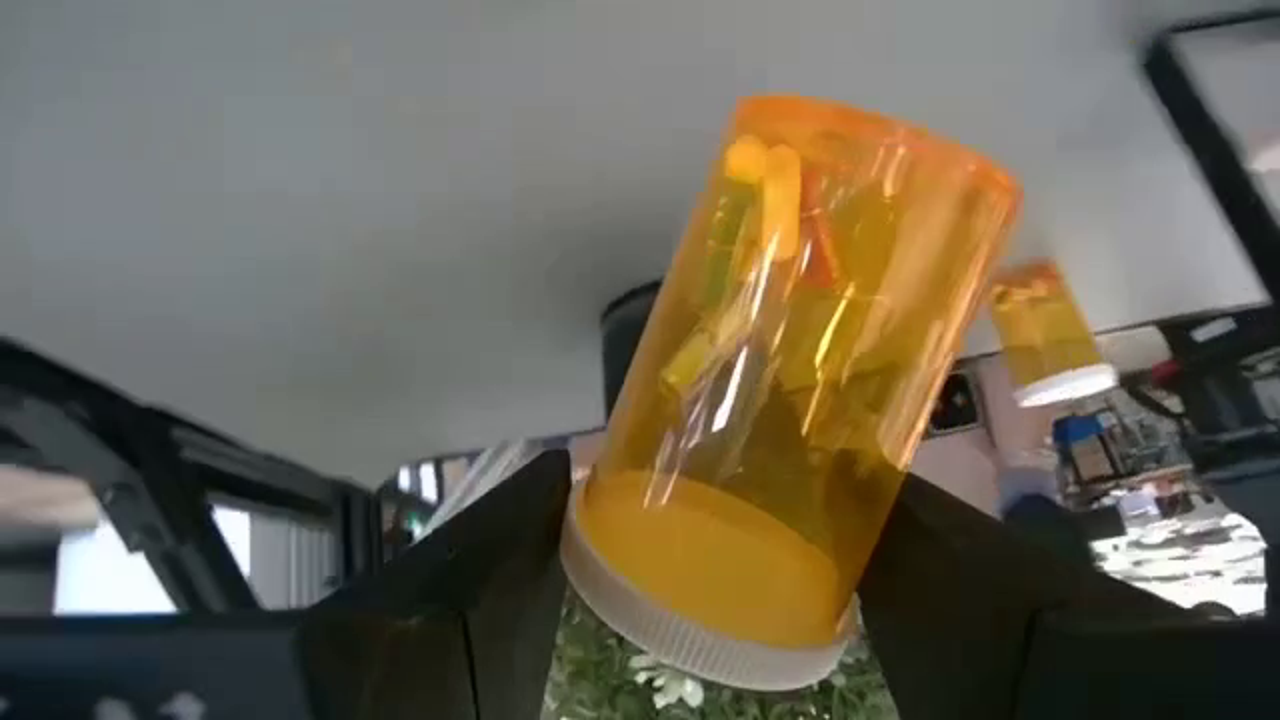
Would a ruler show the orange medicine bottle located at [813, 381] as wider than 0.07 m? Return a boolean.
False
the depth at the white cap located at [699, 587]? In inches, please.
Around 2.9 in.
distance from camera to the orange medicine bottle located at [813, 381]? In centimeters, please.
7.5 cm, roughly.
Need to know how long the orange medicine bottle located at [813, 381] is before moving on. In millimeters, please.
67 mm or so.
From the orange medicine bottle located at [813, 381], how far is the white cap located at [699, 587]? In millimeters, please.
Best guess: 27 mm.
